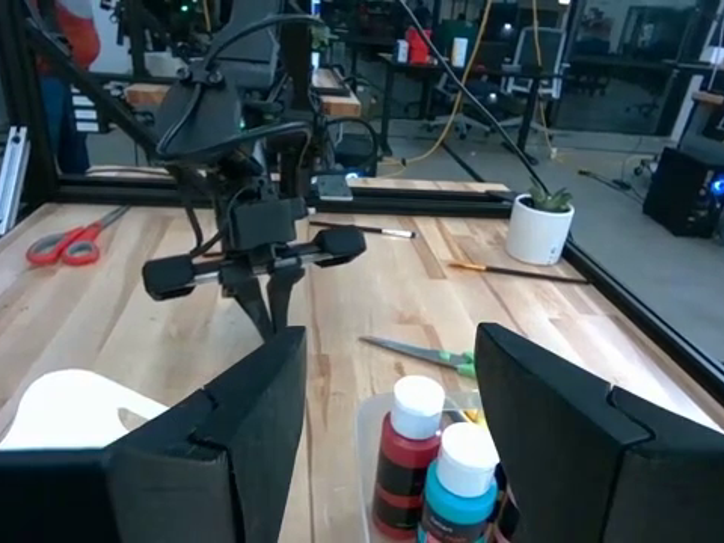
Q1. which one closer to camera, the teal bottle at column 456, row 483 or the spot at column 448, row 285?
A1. Comparing how far the teal bottle at column 456, row 483 and the spot at column 448, row 285 are from the camera, the nearer is the teal bottle at column 456, row 483.

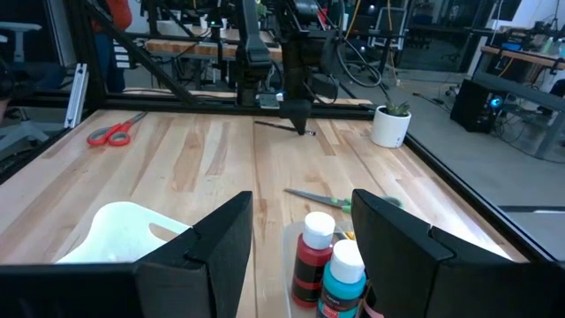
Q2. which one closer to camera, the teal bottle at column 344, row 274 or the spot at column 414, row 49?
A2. Comparing how far the teal bottle at column 344, row 274 and the spot at column 414, row 49 are from the camera, the nearer is the teal bottle at column 344, row 274.

